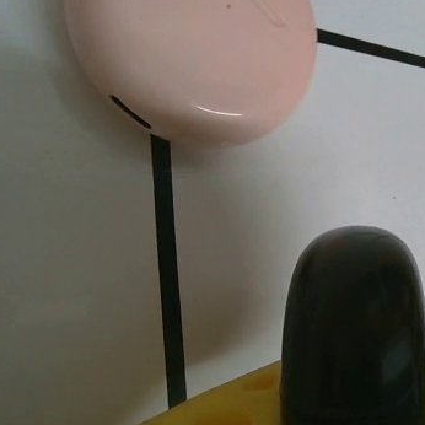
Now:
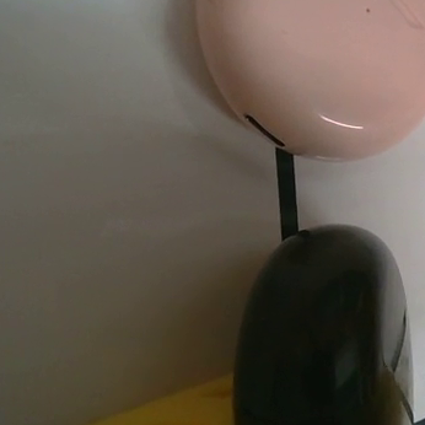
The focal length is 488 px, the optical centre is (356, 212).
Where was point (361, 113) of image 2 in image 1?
[227, 100]
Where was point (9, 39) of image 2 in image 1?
out of view
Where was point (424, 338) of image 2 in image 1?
hidden
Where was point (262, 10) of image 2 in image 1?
out of view
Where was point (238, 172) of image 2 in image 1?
[110, 157]
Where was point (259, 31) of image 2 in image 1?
[119, 15]
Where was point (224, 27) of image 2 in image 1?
[85, 11]
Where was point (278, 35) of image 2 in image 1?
[137, 20]
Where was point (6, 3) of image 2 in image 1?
out of view
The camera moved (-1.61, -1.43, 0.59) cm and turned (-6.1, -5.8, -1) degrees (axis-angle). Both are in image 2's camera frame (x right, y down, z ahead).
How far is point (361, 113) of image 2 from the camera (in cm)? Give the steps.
Same point in image 1: (227, 100)
Lens distortion: small
Corrected for the turn = (227, 100) rotated by (6.1, 5.8, 1) degrees = (278, 45)
Disparity in x = 278 - 361 = -83 px
Pixels from centre = 278 - 356 = -78 px
Depth = (focal length * move right - pixels from centre * move ahead) / disparity = (488 * (-1.61) - (-78) * 0.59) / (-83) = (-785.68 - (-46.02)) / (-83) = -739.66 / (-83) = 8.9 cm
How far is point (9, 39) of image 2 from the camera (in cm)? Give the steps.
Same point in image 1: out of view, so can't triangulate
Depth by eye: about 7.1 cm
